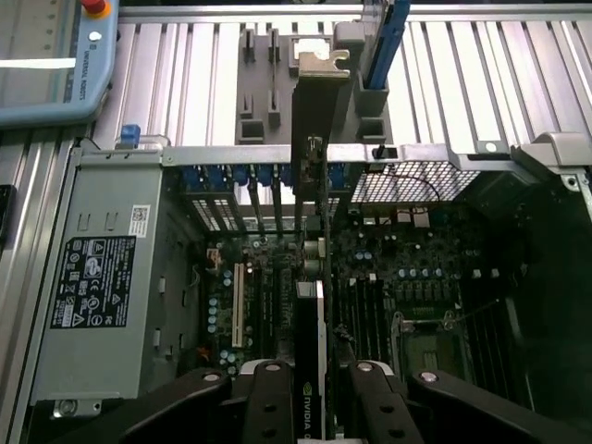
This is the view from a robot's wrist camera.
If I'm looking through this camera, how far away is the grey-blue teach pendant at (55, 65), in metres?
~0.492 metres
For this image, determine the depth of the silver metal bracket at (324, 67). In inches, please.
~5.4 inches
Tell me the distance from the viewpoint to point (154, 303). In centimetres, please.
~26.2 centimetres
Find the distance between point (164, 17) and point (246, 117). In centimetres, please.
~24.9 centimetres
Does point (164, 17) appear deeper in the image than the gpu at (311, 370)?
yep
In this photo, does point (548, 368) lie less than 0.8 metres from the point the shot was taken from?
yep
